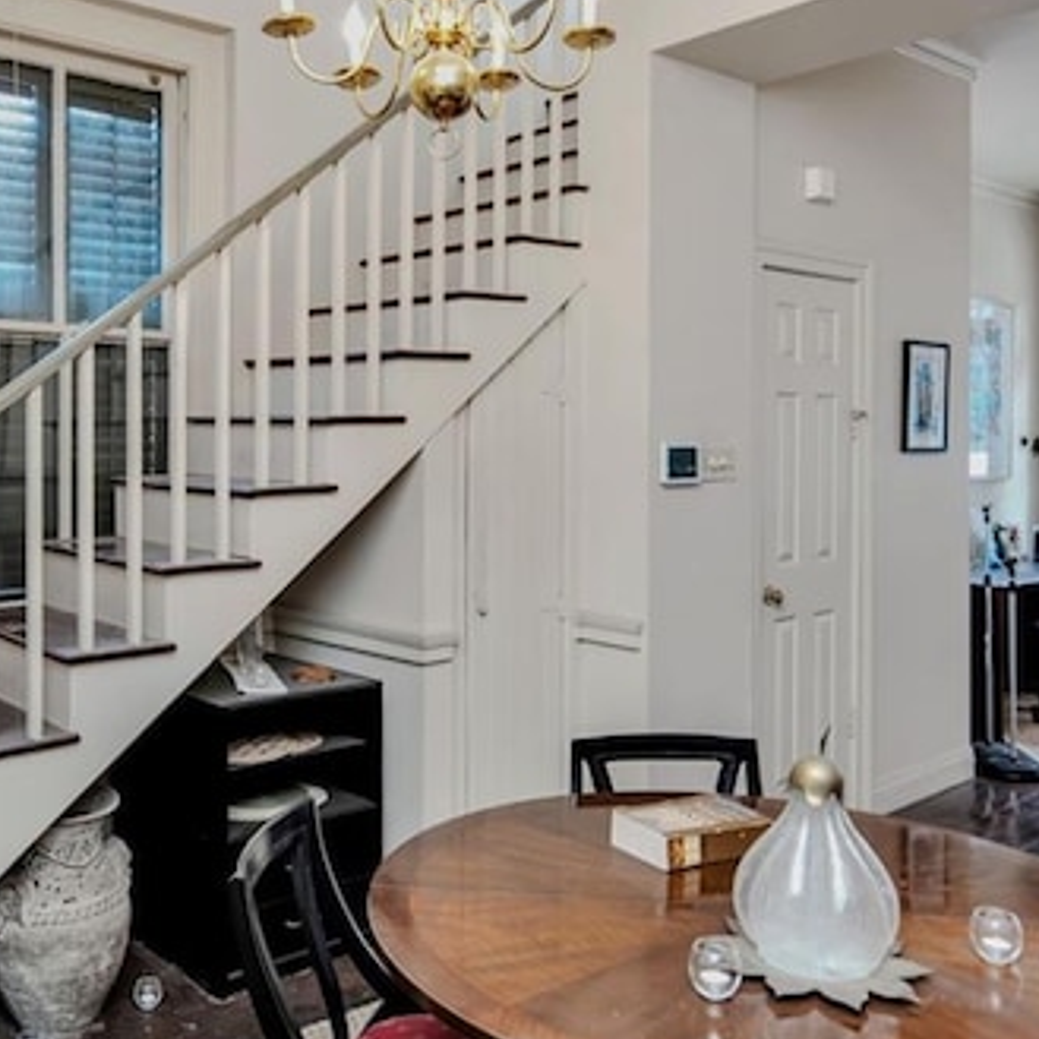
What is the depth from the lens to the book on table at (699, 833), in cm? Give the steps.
Edges: (610, 843), (770, 820)
Physical span across the line of sight ≈ 28.0 cm
Span in pixels = sqrt((770 - 610)^2 + (843 - 820)^2) = 162 px
Focal length ≈ 1140 px
Distance from the camera = focal length * physical span / span in pixels = 1140 * 28.0 / 162 = 197.0 cm
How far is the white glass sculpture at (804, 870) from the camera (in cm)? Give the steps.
Edges: (815, 756), (815, 986)
Physical span across the line of sight ≈ 31.0 cm
Span in pixels = 986 - 756 = 230 px
Distance from the camera = focal length * physical span / span in pixels = 1140 * 31.0 / 230 = 153.7 cm
